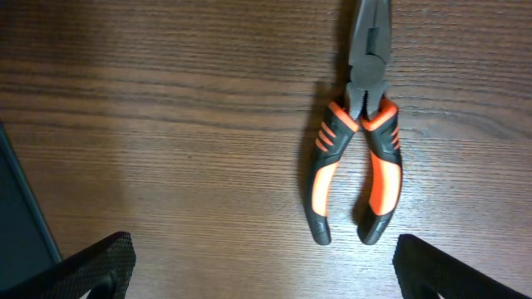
Does the hand have to go higher or lower in its camera image to point at the pliers at pixel <368, 107>? up
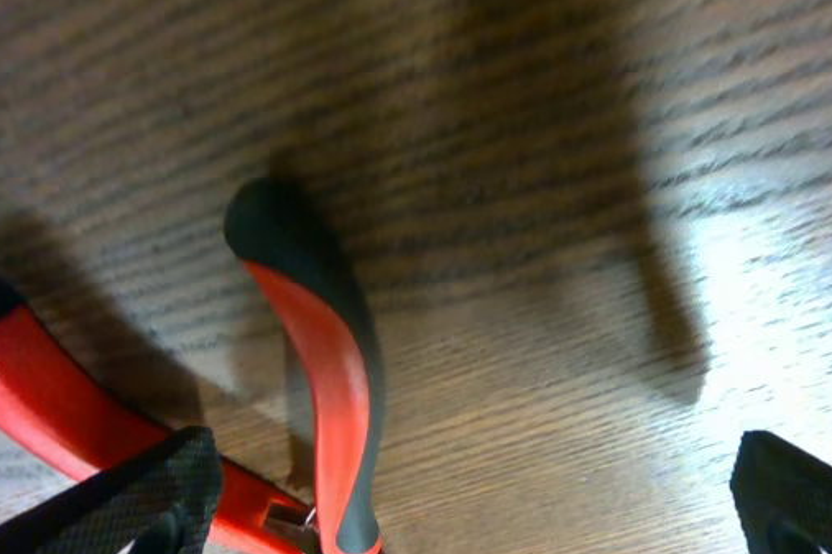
Does the hand have to go higher or lower in its camera image to point at the pliers at pixel <28, 387>? up
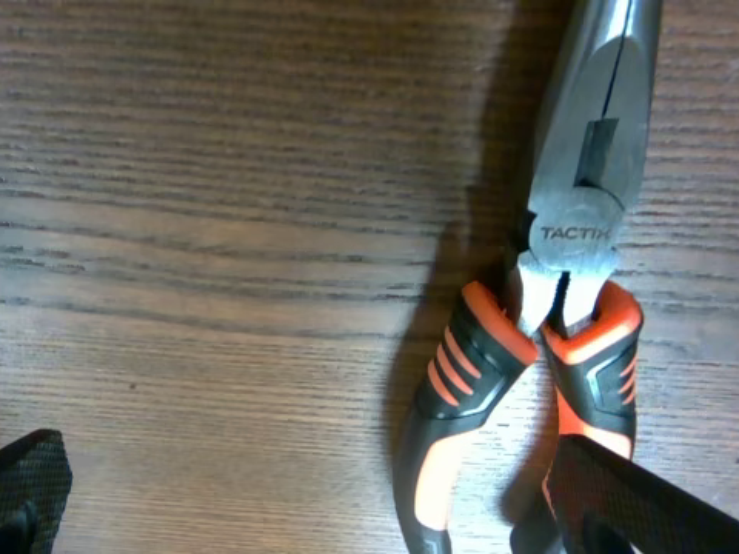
Does the hand have to go higher or lower in its camera image to point at the pliers at pixel <561, 299>? up
